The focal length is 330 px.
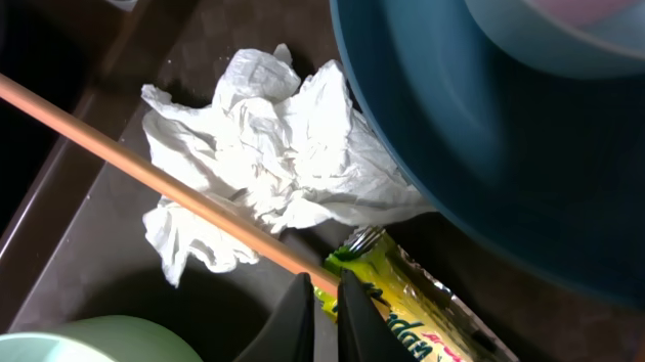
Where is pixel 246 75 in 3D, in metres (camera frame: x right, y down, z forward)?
(-0.028, -0.039, 0.123)

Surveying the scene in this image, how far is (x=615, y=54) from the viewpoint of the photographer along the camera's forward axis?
95 millimetres

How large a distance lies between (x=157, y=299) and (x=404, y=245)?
11.5 cm

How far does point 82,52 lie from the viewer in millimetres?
152

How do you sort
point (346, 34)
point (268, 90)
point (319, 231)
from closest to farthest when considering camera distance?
point (346, 34) → point (268, 90) → point (319, 231)

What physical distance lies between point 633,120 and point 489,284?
88mm

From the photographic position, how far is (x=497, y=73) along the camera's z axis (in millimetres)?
139

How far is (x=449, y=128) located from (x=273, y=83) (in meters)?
0.075

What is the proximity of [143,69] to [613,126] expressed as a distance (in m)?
0.204

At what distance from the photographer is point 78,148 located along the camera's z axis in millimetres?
147

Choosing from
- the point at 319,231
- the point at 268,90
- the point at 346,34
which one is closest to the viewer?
the point at 346,34

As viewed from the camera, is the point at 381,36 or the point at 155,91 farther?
the point at 155,91

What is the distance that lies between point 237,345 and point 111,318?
0.055 meters

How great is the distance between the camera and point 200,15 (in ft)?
0.504

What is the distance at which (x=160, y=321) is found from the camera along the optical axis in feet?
0.498

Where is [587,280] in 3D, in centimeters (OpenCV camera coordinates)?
(7.3, 2.8, 9.2)

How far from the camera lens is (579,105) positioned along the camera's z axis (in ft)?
0.446

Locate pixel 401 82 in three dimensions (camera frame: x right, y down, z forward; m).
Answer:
(0.032, -0.040, 0.135)

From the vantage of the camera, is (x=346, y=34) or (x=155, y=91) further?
(x=155, y=91)

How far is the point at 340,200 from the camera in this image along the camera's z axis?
0.128 m

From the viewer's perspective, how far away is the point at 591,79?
0.129 metres

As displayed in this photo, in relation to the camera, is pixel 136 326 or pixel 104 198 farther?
pixel 104 198

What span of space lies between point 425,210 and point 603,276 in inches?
2.24
